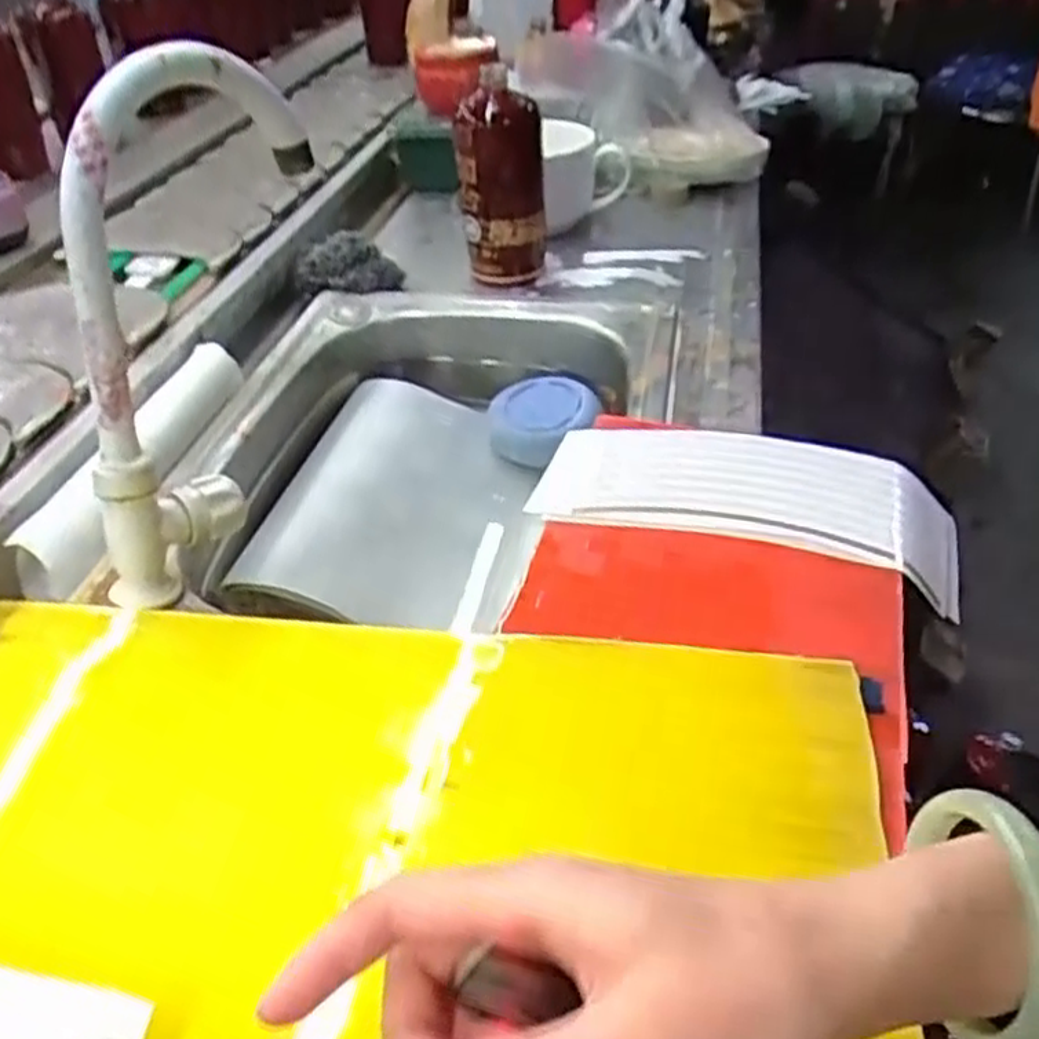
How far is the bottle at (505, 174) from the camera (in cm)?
86.5
